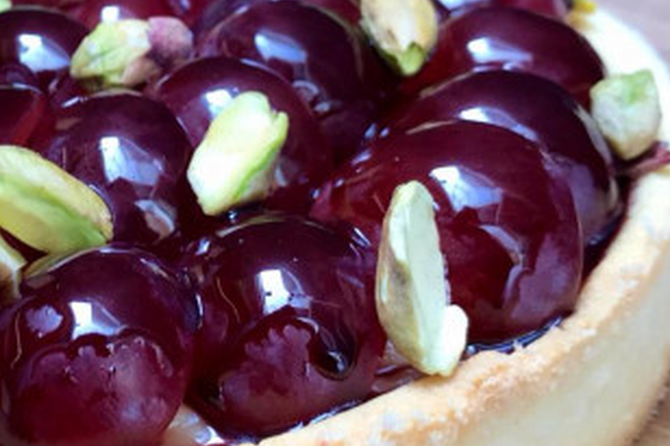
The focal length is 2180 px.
Prompt: Roughly how far is the pistachio piece at 416,286 from the glazed grape at 475,218 in the actual scene? (Unit: millimetres) A rough figure will do.
Response: 10mm

Prompt: How far back from the lens is the pistachio piece at 416,286?
A) 179mm
B) 82mm
Response: A) 179mm

Prompt: Looking at this photo, what's the depth of the glazed grape at 475,218?
A) 186mm
B) 354mm
Response: A) 186mm

Prompt: How far are pixel 14,68 and pixel 192,179 from each other?
A) 31mm
B) 19mm
Response: A) 31mm

Prompt: Is pixel 418,410 set back farther from the camera than pixel 14,68?
A) No
B) Yes
Response: A) No

Prompt: Could you estimate how far pixel 192,179 is from the camera?
A) 64mm
B) 110mm
C) 37mm
D) 191mm
Response: D) 191mm

Prompt: Not the pixel distance, the real one: how far is pixel 418,410 from pixel 510,98?
A) 34mm
B) 57mm
C) 21mm
D) 94mm
Response: A) 34mm

Prompt: At what distance from the camera does pixel 510,98 appear?
A) 60mm
B) 32mm
C) 202mm
D) 110mm
Response: C) 202mm

